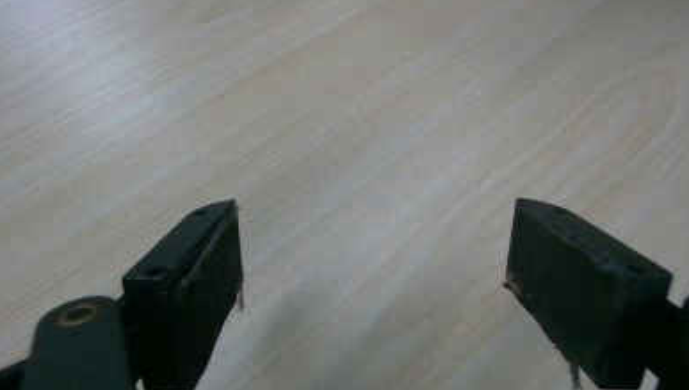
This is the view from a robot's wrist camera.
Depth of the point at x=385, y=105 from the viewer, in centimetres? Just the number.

16.7

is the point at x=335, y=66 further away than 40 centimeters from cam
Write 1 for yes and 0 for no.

0

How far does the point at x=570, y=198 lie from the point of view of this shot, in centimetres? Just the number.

14.0

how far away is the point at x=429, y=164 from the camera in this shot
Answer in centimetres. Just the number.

15.0

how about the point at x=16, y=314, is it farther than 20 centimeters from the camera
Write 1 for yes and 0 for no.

0

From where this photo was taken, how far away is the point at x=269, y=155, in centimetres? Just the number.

15.5

